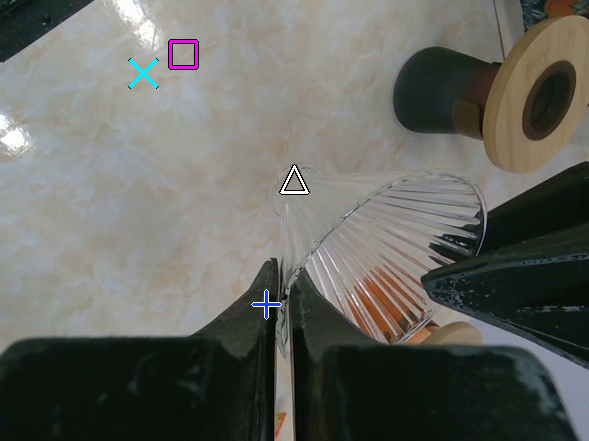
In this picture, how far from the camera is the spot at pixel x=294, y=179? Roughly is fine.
37 cm.
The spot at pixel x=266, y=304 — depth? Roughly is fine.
10 cm.
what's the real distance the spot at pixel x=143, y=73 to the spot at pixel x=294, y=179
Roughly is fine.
17 cm.
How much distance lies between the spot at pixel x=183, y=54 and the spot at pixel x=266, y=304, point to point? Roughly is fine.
26 cm.
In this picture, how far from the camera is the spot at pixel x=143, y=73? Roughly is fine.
28 cm.
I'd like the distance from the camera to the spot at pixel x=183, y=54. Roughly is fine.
28 cm.
